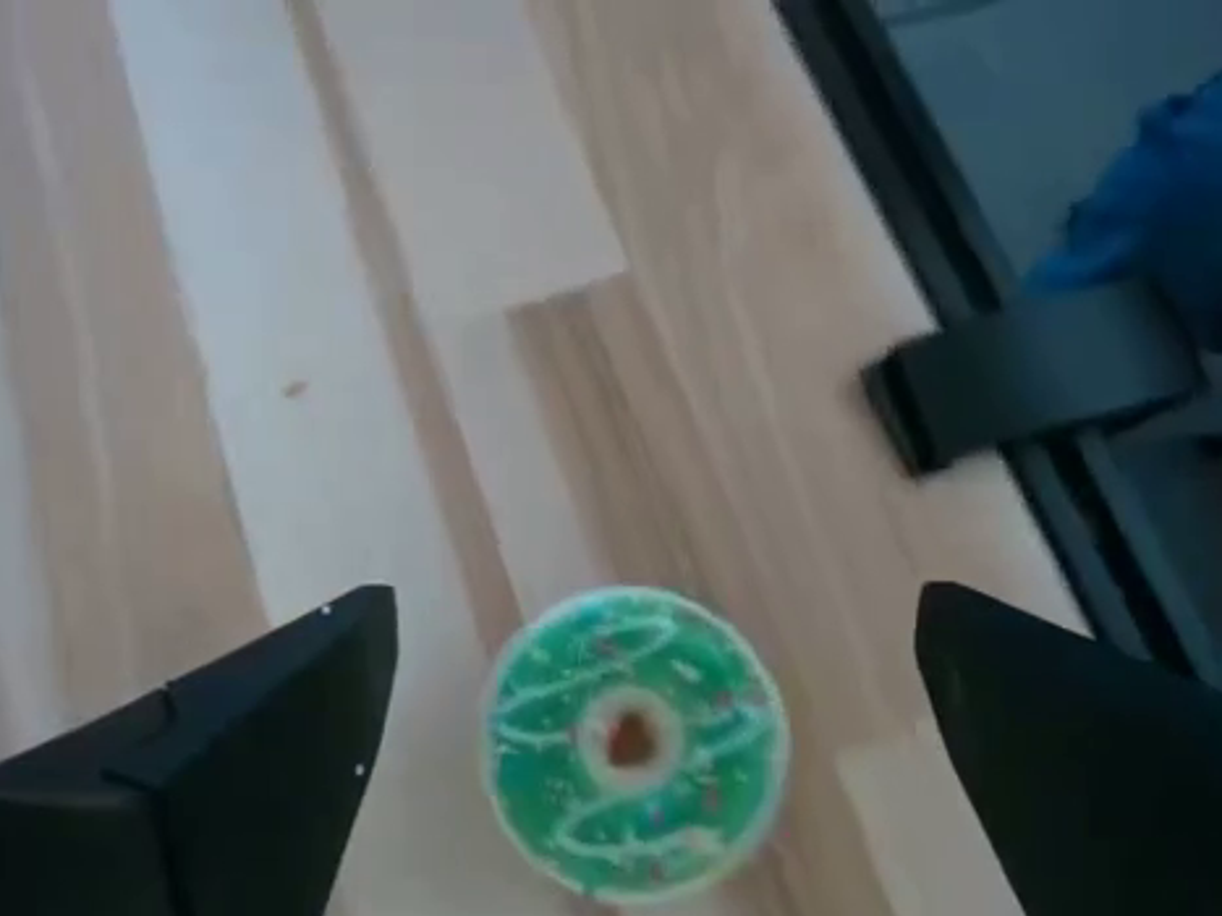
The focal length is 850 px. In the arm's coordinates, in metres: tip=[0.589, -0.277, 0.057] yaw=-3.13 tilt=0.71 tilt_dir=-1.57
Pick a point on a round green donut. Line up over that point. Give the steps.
Round green donut: pixel (634, 741)
Spot straight below the gripper: (652, 658)
Gap right in the picture ≈ -0.003 m
Gap up in the picture ≈ -0.012 m
Picture right, in the arm's axes = (cos(yaw), sin(yaw)) = (cos(-3.13), sin(-3.13)) = (-1.000, -0.012)
Picture up, in the arm's axes = (-sin(yaw), cos(yaw)) = (0.012, -1.000)
Move = gap right * picture right + gap up * picture up = -0.003 * (-1.000, -0.012) + (-0.012) * (0.012, -1.000) = (0.003, 0.012) m
Goal = tip + move = (0.589, -0.277) + (0.003, 0.012) = (0.592, -0.265) m
Length of the move = sqrt(0.003^2 + 0.012^2) = 0.012 m
Already lined up (within 0.02 m)? 0.012 < 0.02, so yes
